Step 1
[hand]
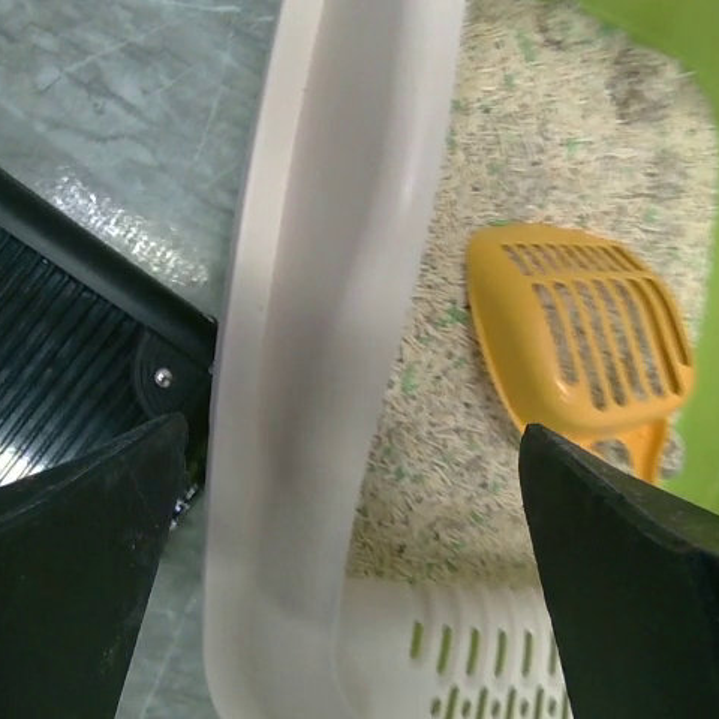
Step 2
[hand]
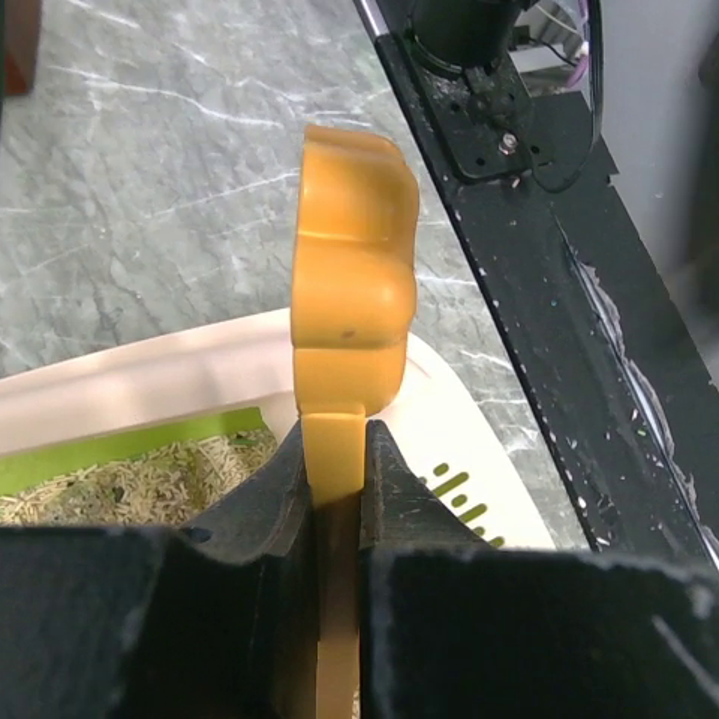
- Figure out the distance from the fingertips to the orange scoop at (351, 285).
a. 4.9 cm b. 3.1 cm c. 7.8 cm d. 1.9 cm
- c
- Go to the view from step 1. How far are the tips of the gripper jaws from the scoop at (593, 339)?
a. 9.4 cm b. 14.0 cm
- b
